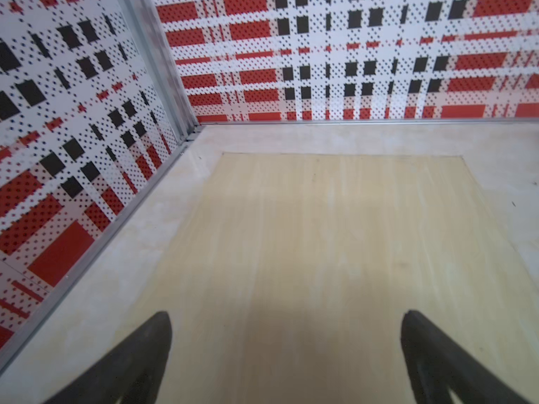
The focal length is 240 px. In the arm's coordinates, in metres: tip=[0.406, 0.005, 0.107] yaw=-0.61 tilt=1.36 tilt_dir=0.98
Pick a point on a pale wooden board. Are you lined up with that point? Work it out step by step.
Pale wooden board: pixel (315, 244)
Spot straight below the gripper: (300, 391)
Gap right in the picture ≈ 0.021 m
Gap up in the picture ≈ 0.106 m
Picture right, in the arm's axes = (cos(yaw), sin(yaw)) = (cos(-0.61), sin(-0.61)) = (0.820, -0.573)
Picture up, in the arm's axes = (-sin(yaw), cos(yaw)) = (0.573, 0.820)
Move = gap right × picture right + gap up × picture up = 0.021 × (0.820, -0.573) + 0.106 × (0.573, 0.820) = (0.078, 0.075) m
Target = tip + move = (0.406, 0.005) + (0.078, 0.075) = (0.484, 0.080) m
Length of the move = √(0.078² + 0.075²) = 0.108 m
Lined up (within 0.02 m)? 0.108 ≥ 0.02, so no
